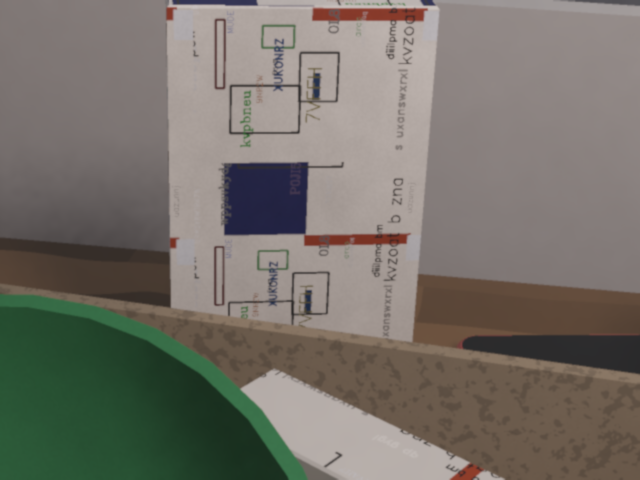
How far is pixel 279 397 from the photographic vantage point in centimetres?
35.2

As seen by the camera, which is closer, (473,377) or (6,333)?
(6,333)

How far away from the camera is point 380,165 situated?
41.2 centimetres

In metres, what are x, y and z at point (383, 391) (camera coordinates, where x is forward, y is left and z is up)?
(0.395, -0.020, -0.048)

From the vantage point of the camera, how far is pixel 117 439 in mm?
255

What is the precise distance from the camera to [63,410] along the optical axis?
0.26 m

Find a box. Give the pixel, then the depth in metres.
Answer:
(299,159), 0.407 metres

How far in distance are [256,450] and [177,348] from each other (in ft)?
0.09

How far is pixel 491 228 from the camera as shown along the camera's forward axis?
2.311 ft

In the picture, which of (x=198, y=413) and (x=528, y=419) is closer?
(x=198, y=413)

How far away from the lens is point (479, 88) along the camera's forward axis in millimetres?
670

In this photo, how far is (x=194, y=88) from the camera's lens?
39.3 centimetres

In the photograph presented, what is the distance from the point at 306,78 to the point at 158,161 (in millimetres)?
327

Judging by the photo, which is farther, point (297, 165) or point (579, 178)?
point (579, 178)

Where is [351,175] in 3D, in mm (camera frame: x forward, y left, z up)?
(412, -10, 21)

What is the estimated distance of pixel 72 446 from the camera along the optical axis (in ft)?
0.85

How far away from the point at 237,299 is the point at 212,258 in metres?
0.02

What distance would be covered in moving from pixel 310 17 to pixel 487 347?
0.19 m
